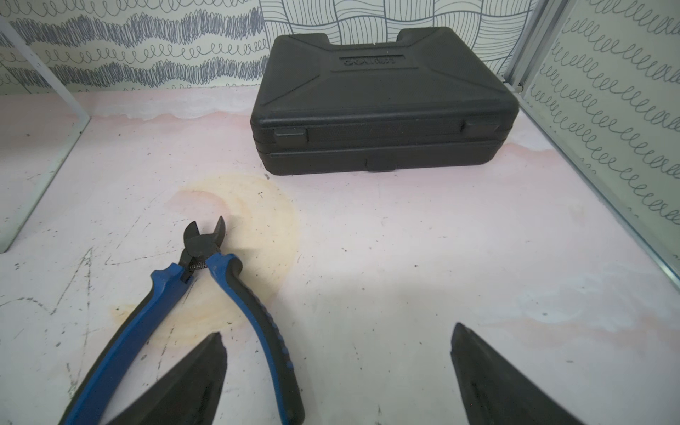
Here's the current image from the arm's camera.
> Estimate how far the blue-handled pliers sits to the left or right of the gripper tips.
left: 9.8cm
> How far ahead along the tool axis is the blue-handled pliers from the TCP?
7.6cm
